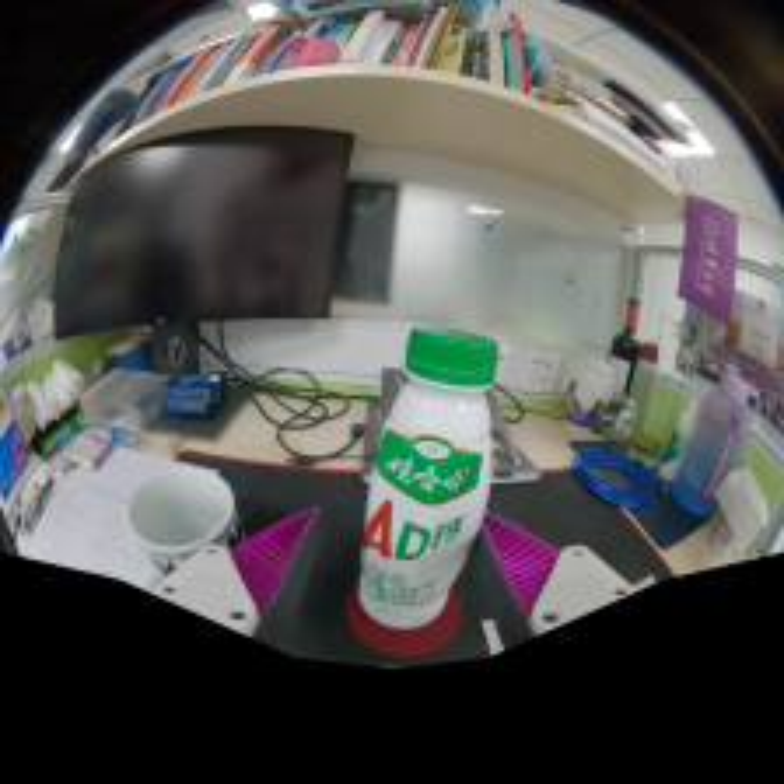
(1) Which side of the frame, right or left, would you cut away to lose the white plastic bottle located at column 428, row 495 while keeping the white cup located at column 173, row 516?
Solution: right
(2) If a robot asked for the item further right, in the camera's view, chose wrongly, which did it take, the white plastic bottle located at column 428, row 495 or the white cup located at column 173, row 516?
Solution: the white cup
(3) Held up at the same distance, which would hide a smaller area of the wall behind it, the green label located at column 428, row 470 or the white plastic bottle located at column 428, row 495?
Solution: the green label
